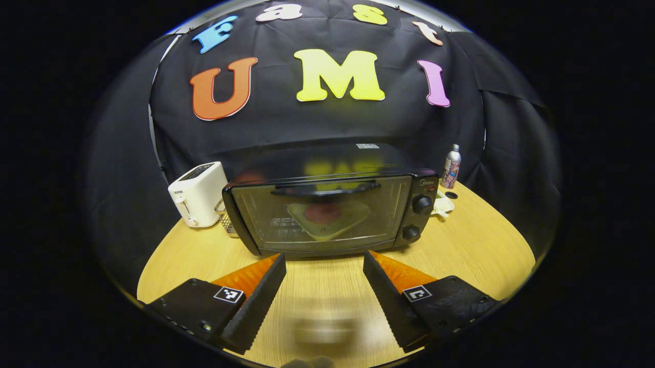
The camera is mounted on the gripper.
How far off is pixel (358, 176) from whoever took this picture in centimeters?
Answer:
Roughly 19.8cm.
I'd like to know which is nearer the camera: pixel (326, 90) or pixel (213, 232).
Answer:
Pixel (213, 232).
For pixel (280, 67) and pixel (279, 223), which is farther from the camera?
Answer:
Pixel (280, 67).
Tell me if pixel (277, 81) is beyond 31cm from the camera.
Answer:
Yes.
Estimate depth: pixel (382, 221). Answer in centimeters.
Answer:
Roughly 23.8cm.
Between pixel (382, 221) and pixel (358, 176), what's the distance in centimeters?
Answer:
Roughly 9.8cm.
